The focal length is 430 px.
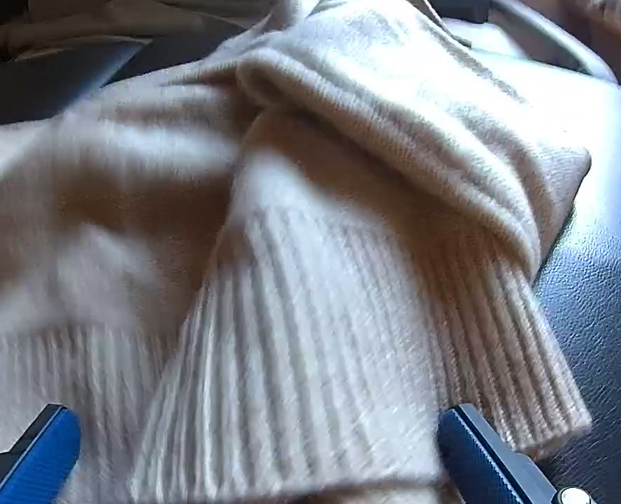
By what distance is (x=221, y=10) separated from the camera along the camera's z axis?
0.64 m

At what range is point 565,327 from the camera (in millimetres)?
173

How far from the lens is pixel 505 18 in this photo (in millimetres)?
716

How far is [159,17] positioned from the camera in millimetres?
623
